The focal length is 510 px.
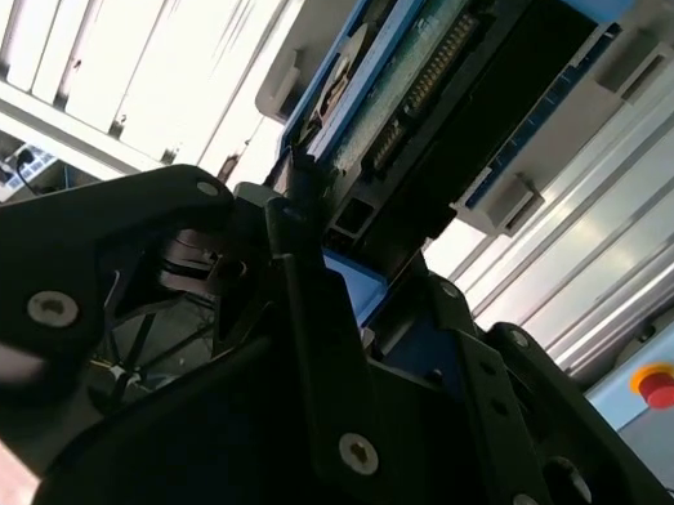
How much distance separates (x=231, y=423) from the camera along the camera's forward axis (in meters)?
0.069

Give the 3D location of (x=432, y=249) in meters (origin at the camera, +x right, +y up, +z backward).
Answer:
(0.075, 0.003, -0.408)

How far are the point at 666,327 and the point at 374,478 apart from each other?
1.434ft

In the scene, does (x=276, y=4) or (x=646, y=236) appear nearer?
(x=276, y=4)

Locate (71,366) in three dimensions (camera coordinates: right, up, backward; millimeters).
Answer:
(-34, -15, -64)

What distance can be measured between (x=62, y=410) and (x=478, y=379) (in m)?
0.067

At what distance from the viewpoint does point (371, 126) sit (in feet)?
0.405

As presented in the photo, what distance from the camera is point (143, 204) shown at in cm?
9.4

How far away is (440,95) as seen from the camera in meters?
0.110

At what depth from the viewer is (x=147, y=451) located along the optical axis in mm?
60

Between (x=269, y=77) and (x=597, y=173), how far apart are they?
24.2 centimetres

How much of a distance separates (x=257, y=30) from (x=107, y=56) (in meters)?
0.100

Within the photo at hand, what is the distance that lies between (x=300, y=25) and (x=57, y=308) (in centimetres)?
28.1

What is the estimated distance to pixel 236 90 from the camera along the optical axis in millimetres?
335

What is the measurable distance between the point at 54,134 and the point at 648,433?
560mm

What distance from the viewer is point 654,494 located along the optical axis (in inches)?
3.60

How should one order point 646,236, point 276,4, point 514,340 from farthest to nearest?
point 646,236
point 276,4
point 514,340

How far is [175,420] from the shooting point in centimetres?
6.5

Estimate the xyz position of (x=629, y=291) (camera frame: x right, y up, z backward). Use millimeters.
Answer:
(243, -32, -437)

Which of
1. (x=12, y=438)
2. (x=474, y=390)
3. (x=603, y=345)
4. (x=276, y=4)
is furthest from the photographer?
(x=603, y=345)

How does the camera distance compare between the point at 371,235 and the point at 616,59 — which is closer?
the point at 371,235

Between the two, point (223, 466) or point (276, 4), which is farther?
point (276, 4)

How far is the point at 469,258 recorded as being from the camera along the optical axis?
0.415 meters
